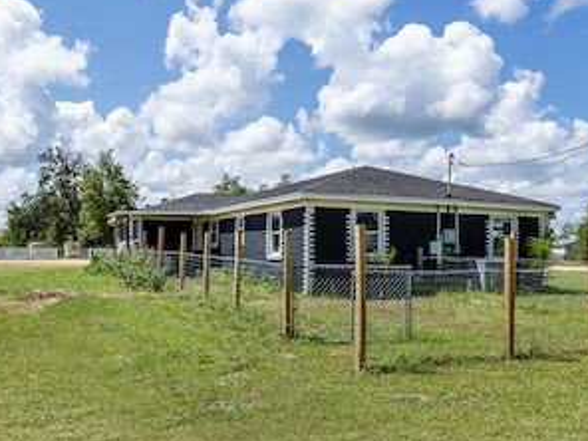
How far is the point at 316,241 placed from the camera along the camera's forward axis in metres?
17.0

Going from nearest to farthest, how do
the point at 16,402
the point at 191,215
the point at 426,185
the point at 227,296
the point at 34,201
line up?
the point at 16,402, the point at 227,296, the point at 426,185, the point at 191,215, the point at 34,201

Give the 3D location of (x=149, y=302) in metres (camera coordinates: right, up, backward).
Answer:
(-2.94, -1.70, -12.76)

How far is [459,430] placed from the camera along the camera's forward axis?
5.21 m

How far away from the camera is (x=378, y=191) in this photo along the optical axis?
17.8m

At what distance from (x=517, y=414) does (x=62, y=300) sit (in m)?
10.1

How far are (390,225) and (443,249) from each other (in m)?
1.97

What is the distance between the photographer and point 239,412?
574cm

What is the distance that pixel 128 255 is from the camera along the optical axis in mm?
20833

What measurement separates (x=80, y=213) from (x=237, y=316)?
4498 cm

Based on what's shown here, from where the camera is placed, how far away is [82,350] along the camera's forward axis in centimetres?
836

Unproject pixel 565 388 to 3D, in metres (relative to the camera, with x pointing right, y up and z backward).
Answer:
(2.87, -1.79, -6.59)

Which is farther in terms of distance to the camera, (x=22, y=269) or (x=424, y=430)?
(x=22, y=269)

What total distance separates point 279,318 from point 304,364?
299cm

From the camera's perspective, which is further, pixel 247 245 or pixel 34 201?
pixel 34 201

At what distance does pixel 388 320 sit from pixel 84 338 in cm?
547

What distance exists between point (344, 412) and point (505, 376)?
237 cm

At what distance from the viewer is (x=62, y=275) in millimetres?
22371

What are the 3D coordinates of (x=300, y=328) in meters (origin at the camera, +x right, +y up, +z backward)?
(0.11, -1.69, -9.65)

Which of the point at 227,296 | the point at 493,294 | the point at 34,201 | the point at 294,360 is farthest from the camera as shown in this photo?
the point at 34,201

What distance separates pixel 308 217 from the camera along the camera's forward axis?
1701cm

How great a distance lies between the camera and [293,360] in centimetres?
774

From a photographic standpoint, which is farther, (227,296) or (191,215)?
(191,215)
